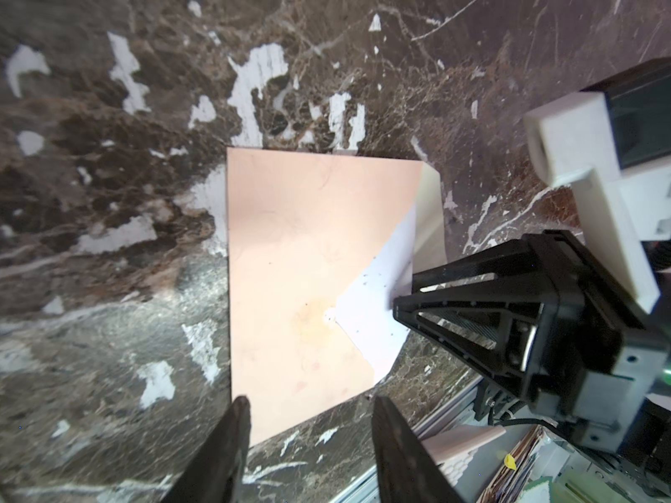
The camera depth at pixel (515, 256) is 18 cm.
The camera depth at pixel (480, 107) is 19 cm.
The camera depth at pixel (270, 477) is 20 cm.
The camera depth at pixel (115, 310) is 10 cm.
The camera depth at pixel (639, 251) is 13 cm.
The camera depth at pixel (621, 122) is 12 cm.
The camera sees pixel (297, 262) at a depth of 15 cm.
Between pixel (515, 256) and pixel (270, 477), the distance is 21 cm.
